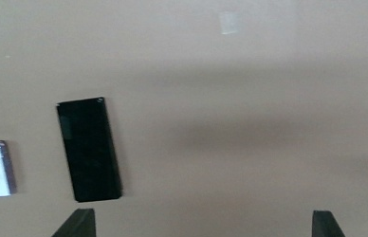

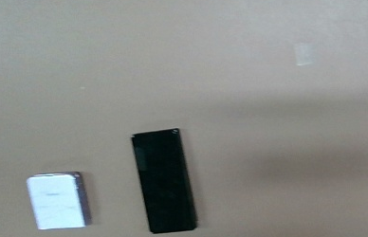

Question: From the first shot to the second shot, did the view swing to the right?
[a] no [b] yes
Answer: a

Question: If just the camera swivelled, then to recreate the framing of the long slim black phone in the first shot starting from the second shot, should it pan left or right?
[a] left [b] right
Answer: b

